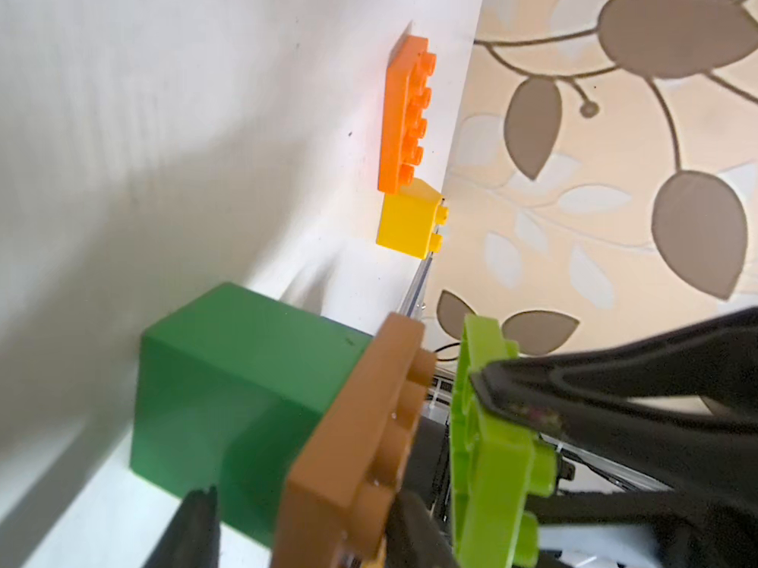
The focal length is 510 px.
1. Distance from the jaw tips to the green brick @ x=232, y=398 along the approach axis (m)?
~0.008 m.
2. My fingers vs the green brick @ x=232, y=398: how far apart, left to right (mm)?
Left: 13 mm.
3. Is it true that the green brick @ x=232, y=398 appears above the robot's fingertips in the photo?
Yes.
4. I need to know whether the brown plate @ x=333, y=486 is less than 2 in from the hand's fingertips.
Yes.
